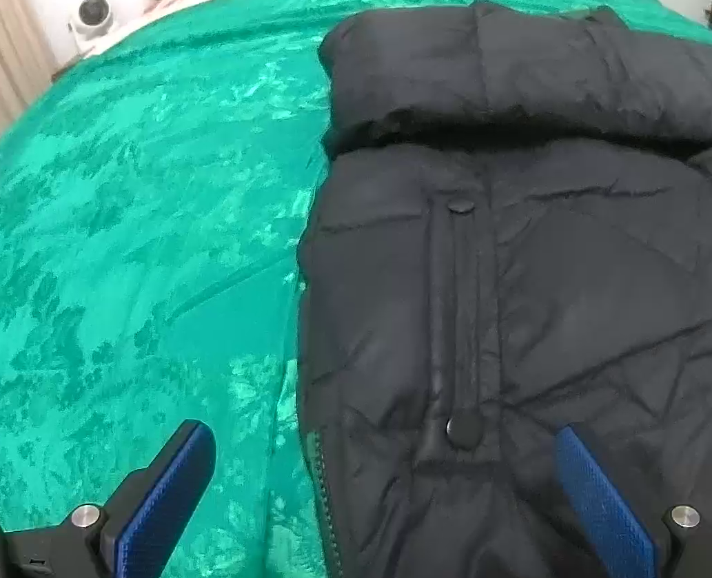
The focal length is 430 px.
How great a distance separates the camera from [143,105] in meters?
0.48

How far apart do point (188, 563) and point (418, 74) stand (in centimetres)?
32.4

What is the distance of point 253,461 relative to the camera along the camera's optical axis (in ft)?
0.58

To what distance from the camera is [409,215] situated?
0.733 ft

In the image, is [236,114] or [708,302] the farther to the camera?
[236,114]

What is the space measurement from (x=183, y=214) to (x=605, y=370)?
295mm

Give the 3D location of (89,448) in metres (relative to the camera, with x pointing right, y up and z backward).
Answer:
(-0.148, -0.085, -0.189)

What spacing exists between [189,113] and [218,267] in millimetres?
275

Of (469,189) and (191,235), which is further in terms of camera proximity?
(191,235)

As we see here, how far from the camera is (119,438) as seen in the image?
7.54 inches

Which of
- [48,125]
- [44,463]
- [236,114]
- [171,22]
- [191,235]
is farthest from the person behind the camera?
[171,22]

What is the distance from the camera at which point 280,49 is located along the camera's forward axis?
1.680 feet

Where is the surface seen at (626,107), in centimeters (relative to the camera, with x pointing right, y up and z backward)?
(17.1, 12.0, -21.5)

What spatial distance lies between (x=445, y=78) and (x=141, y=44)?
79.8cm

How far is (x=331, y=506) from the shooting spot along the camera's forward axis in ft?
0.46

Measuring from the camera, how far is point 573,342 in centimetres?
15.4

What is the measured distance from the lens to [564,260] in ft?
0.60

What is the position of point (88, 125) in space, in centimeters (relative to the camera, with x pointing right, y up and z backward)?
(-38.4, 23.6, -48.8)

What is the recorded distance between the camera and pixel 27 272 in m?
0.30

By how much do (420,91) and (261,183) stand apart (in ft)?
0.44

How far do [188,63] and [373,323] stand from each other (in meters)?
0.58

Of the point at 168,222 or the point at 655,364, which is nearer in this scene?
the point at 655,364

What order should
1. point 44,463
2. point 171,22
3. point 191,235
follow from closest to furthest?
point 44,463
point 191,235
point 171,22
